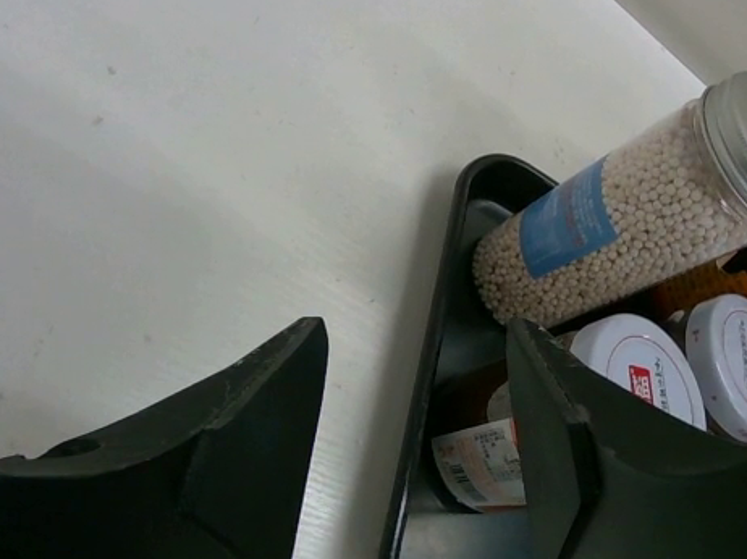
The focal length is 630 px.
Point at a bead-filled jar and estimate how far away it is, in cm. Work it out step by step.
Pixel: (642, 214)
Edges: (613, 151), (675, 275)
Span in the image = √((675 - 613)² + (275 - 151)²) = 139 px
Actual span ≈ 5.6 cm
Depth = focal length · actual span / span in the image = 630 · 5.6 / 139 = 25.4 cm
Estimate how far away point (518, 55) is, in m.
0.414
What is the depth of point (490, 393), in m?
0.242
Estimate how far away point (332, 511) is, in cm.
23.6
